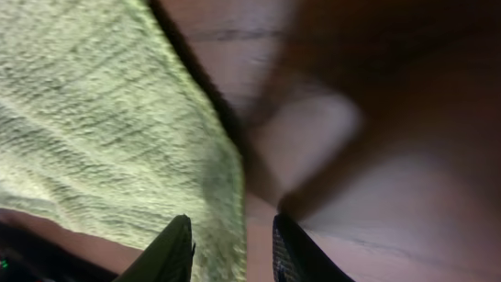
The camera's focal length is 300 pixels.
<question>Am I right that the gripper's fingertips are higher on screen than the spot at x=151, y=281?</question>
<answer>Yes.</answer>
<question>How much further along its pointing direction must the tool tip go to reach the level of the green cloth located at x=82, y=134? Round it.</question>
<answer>3 centimeters or so.</answer>
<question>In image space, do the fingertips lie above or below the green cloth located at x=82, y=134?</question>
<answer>The fingertips appear below the green cloth located at x=82, y=134 in the image.</answer>
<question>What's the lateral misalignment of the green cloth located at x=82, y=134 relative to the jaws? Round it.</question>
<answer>5 centimeters left, more or less.</answer>
